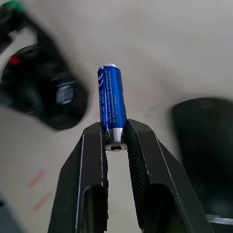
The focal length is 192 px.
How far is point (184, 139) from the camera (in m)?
0.165
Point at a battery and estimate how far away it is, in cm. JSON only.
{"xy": [110, 104], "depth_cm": 10.2}
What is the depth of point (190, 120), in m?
0.167
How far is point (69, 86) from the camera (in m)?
0.186
